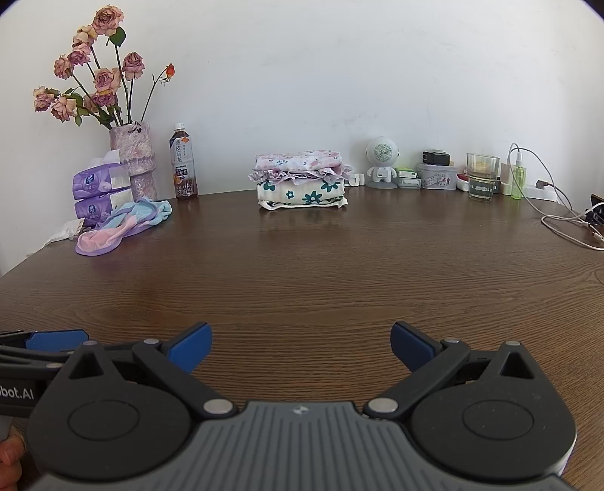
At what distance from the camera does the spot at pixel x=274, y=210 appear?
roughly 52.5 cm

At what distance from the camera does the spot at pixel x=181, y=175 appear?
roughly 68.0 cm

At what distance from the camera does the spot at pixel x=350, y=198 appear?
roughly 58.5 cm

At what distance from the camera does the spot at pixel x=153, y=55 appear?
roughly 59.1 cm

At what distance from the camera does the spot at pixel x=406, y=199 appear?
roughly 56.4 cm

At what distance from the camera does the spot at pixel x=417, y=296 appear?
roughly 23.9 cm

